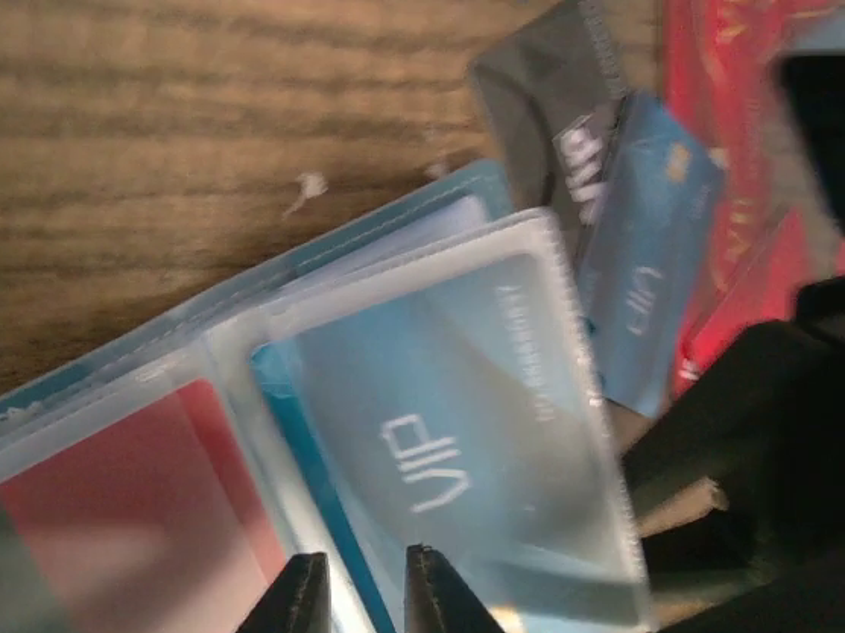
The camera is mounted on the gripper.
**Question:** To centre the blue VIP card at column 651, row 239 in the next shot, should the wrist yaw left or right?
Options: right | left
**Answer:** right

**Question:** If you rotated this photo by 180 degrees, would the blue VIP card at column 651, row 239 be the lower of the two, compared with the black card at column 549, row 84?
Options: yes | no
**Answer:** no

**Question:** Would the blue VIP card at column 651, row 239 survive a crop that discards the left half of the image?
Options: yes | no
**Answer:** yes

